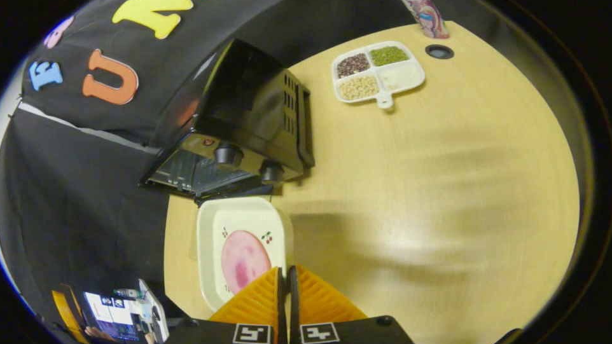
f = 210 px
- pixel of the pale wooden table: (x=448, y=178)
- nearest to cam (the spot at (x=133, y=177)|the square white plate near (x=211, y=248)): The square white plate near (x=211, y=248).
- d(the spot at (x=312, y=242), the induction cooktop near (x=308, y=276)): Not in this picture.
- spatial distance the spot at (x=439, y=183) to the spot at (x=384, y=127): 120 mm.
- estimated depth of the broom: Not in the image.
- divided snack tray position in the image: (x=378, y=74)
